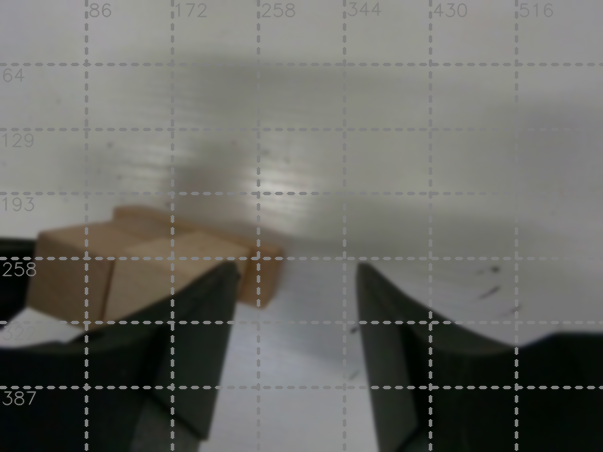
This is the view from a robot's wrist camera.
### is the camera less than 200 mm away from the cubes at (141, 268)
Yes

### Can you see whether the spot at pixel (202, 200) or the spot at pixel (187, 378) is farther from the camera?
It would be the spot at pixel (202, 200).

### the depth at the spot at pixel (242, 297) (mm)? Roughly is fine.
184 mm, roughly.

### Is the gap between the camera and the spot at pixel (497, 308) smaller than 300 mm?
Yes

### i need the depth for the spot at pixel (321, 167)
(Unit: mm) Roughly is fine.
It's 184 mm away.

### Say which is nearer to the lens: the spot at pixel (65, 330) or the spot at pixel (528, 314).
The spot at pixel (528, 314), by the look of it.

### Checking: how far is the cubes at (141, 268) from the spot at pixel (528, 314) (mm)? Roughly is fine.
I'd say 173 mm.

